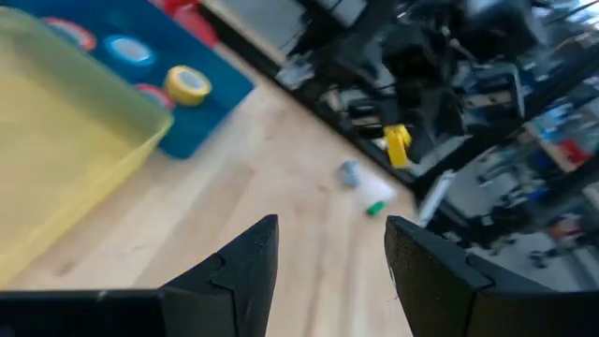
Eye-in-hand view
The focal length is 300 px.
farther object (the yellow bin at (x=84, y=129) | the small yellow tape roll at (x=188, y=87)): the small yellow tape roll
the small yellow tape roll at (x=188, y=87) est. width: 6.2 cm
